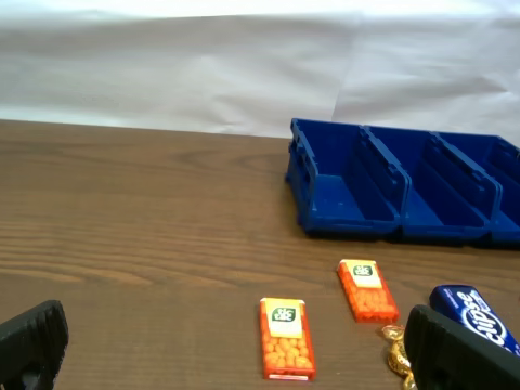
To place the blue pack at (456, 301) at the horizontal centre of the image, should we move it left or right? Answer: left
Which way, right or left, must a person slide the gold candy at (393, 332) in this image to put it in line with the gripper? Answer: left
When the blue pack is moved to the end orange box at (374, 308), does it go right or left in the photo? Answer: left
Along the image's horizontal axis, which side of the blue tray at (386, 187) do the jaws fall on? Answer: left
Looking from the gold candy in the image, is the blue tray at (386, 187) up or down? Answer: up
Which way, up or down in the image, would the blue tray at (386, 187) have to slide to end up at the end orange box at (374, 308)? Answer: down
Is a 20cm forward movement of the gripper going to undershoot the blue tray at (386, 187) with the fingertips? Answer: Yes
